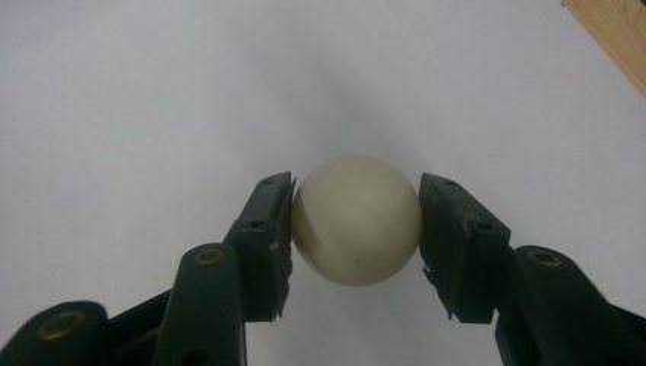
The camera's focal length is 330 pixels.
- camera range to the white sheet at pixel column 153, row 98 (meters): 0.194
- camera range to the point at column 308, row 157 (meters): 0.201
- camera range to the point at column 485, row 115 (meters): 0.224
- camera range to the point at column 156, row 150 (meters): 0.189
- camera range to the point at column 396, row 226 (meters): 0.073
